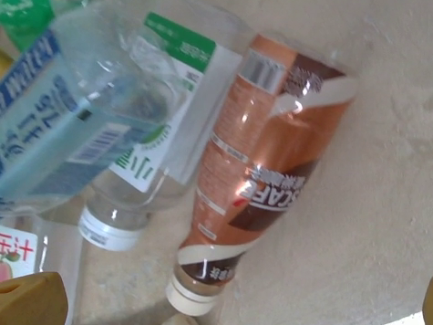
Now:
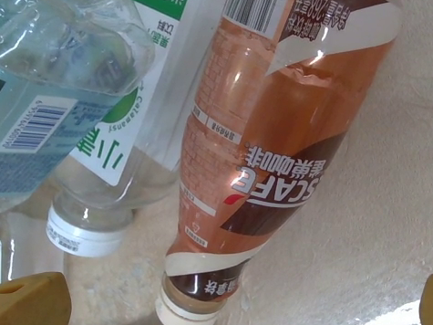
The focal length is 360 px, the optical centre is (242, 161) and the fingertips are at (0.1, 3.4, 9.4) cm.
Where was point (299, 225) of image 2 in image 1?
[282, 230]
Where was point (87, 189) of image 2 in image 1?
[120, 194]
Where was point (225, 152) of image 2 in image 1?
[236, 168]
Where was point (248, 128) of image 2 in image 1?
[253, 152]
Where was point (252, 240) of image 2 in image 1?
[249, 235]
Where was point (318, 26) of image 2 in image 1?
[303, 88]
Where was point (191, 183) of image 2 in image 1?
[208, 190]
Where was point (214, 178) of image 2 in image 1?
[226, 186]
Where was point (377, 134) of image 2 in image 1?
[342, 162]
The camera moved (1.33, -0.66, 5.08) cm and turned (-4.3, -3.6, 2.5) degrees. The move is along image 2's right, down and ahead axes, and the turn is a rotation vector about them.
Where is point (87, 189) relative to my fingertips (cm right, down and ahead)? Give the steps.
In image 1: (120, 194)
Lens distortion: small
With the camera's turn undone = (120, 194) rotated by (4.3, 3.6, -2.5) degrees = (146, 171)
Disparity in x = 146 - 87 = 59 px
Pixels from centre = 146 - 242 = -96 px
Depth = (focal length · move right - pixels from centre · move ahead) / disparity = (360 · 1.33 - (-96) · 5.08) / 59 = (478.8 - (-487.68)) / 59 = 966.48 / 59 = 16.4 cm
Right of the camera = (x - centre x) · depth / focal length = (87 - 242) · 16.4 / 360 = -7.1 cm
Down from the camera = (y - centre y) · depth / focal length = (189 - 161) · 16.4 / 360 = 1.3 cm
From the fingertips = (right, down, depth) - fingertips = (-7.1, 1.3, 16.4) - (0.1, 3.4, 9.4) = (-7.2, -2.1, 7.0) cm
Between the fingers? no
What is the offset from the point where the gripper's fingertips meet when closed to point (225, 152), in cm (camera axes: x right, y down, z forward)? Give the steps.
In image 1: (236, 168)
Lens distortion: small
With the camera's turn undone = (236, 168) rotated by (4.3, 3.6, -2.5) degrees = (258, 141)
Disparity in x = 258 - 225 = 33 px
Pixels from centre = 258 - 242 = 16 px
Depth = (focal length · move right - pixels from centre · move ahead) / disparity = (360 · 1.33 - 16 · 5.08) / 33 = (478.8 - 81.28) / 33 = 397.52 / 33 = 12.0 cm
Right of the camera = (x - centre x) · depth / focal length = (225 - 242) · 12.0 / 360 = -0.6 cm
Down from the camera = (y - centre y) · depth / focal length = (152 - 161) · 12.0 / 360 = -0.3 cm
From the fingertips = (right, down, depth) - fingertips = (-0.6, -0.3, 12.0) - (0.1, 3.4, 9.4) = (-0.7, -3.7, 2.6) cm
Between the fingers? no
